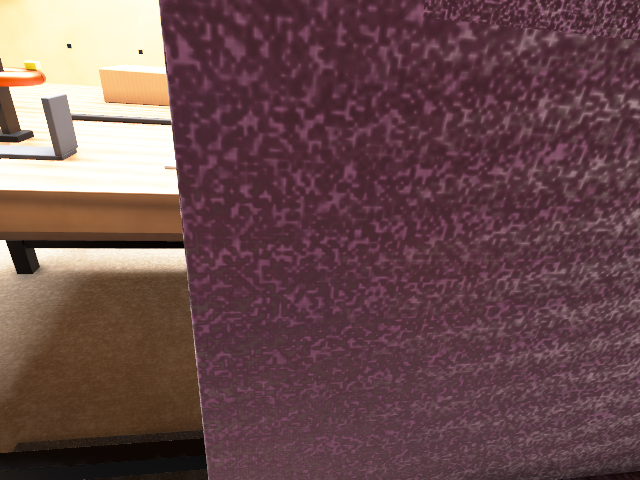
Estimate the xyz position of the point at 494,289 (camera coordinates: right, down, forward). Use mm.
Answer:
(105, 30, 221)

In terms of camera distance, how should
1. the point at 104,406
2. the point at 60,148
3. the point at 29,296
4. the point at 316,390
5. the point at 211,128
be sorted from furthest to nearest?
the point at 29,296, the point at 104,406, the point at 60,148, the point at 316,390, the point at 211,128

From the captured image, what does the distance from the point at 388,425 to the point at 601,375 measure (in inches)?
6.49

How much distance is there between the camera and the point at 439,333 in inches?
9.15

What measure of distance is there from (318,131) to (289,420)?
0.20 metres

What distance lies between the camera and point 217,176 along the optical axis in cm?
16.7

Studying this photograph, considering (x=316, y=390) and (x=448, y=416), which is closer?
(x=316, y=390)

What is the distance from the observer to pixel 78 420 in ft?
3.26

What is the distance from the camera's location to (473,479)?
32.0 centimetres

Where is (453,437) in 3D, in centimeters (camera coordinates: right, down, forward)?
(10.4, 15.4, 28.7)

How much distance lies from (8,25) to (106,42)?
0.52 meters

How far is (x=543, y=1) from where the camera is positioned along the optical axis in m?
0.15

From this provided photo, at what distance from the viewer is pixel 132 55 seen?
2250 millimetres

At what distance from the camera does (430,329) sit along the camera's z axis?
23.0 cm

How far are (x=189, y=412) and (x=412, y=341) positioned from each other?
1009mm

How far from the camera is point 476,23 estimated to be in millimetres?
152

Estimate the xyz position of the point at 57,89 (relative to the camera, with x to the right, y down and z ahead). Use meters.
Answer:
(-0.860, -0.493, 1.202)

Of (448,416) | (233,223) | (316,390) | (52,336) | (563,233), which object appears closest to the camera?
(233,223)

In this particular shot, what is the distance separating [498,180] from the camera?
0.19 metres

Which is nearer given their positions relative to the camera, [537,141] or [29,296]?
[537,141]

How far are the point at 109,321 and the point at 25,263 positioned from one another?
54.0 centimetres

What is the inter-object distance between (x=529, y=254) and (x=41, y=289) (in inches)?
70.24

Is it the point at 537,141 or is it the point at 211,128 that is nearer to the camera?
the point at 211,128
